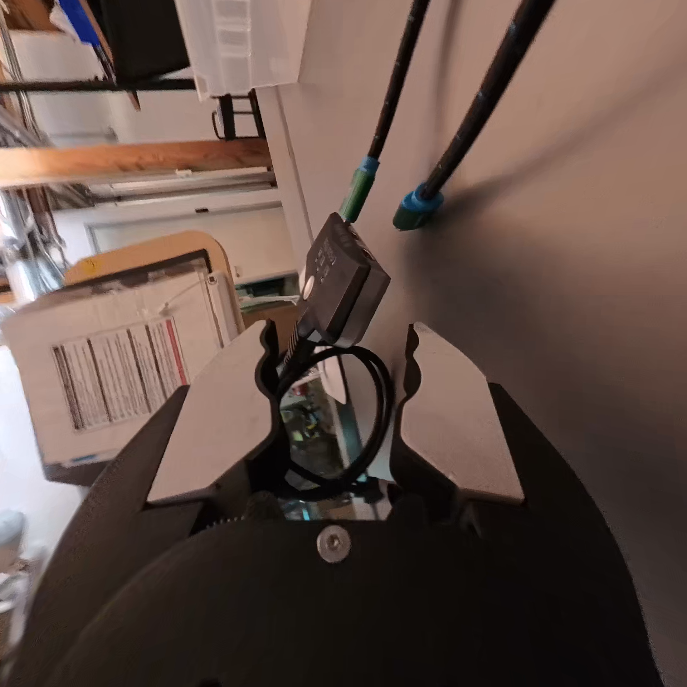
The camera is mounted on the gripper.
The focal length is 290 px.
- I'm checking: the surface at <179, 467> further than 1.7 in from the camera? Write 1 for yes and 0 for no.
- 1
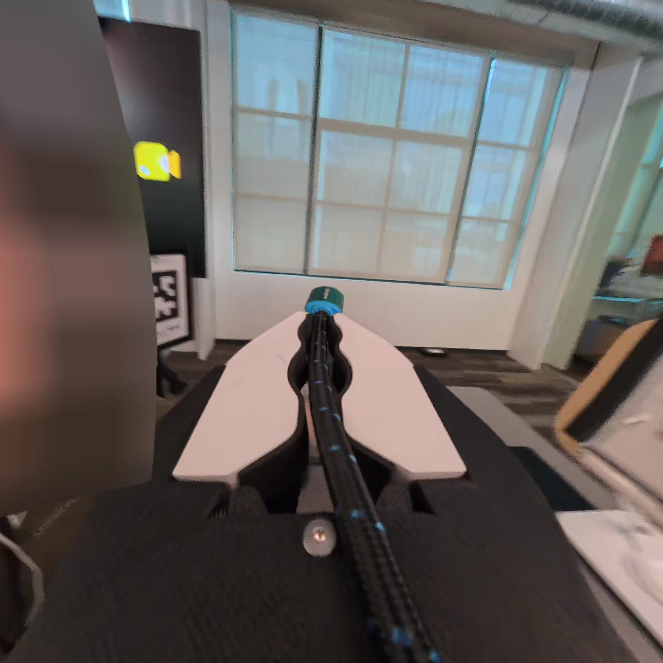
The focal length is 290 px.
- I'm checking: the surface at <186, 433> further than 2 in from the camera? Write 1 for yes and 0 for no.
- 1
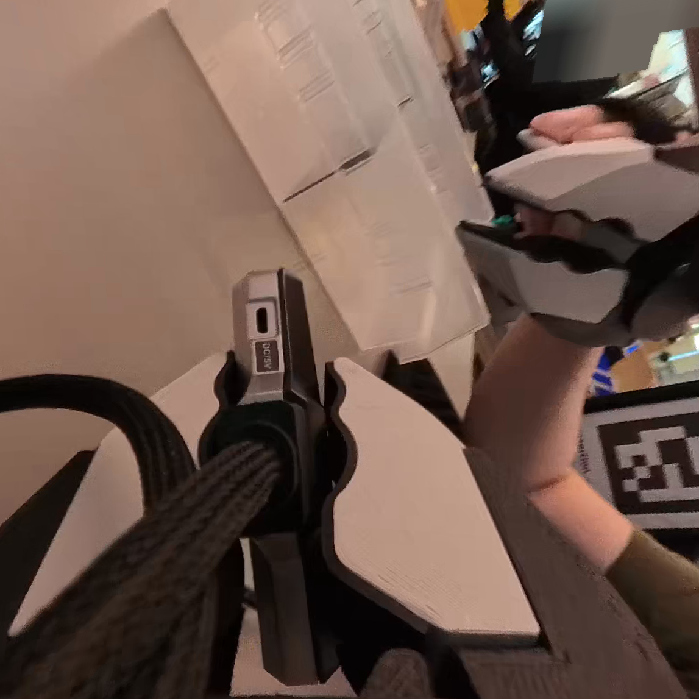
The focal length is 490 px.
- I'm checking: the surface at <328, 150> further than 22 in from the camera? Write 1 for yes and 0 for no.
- 0
